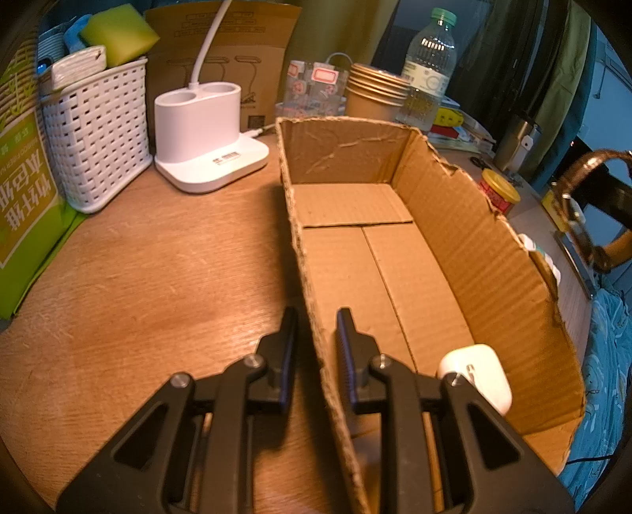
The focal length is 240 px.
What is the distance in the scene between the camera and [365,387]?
0.07 metres

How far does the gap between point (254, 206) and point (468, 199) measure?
0.536 ft

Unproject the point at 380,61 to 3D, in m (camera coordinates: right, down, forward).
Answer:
(0.136, -0.388, 0.358)

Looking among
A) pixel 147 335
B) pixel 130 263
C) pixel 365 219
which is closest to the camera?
pixel 147 335

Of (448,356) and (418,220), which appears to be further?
(418,220)

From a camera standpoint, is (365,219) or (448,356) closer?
(448,356)

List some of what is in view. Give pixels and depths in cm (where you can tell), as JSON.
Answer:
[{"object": "wooden table", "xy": [138, 277], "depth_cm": 12.6}, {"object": "wristwatch", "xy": [589, 214]}, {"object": "white earbud case", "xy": [478, 375], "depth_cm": 9.9}, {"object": "cardboard box", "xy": [466, 233], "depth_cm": 14.8}]

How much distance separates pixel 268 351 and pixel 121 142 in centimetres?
21.0

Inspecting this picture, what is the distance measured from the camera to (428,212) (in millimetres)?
186

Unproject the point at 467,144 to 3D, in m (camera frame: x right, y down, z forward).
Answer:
(0.366, -0.263, 0.446)

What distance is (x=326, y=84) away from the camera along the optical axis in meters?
0.19

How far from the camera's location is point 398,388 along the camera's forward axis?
0.06 m

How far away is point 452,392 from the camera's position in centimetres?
5.9

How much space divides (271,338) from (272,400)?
0.101 feet

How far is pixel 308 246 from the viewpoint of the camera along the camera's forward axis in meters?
0.17

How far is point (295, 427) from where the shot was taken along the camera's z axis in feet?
0.32

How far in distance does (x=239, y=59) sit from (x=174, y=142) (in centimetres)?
12.1

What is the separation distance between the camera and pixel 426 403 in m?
0.06
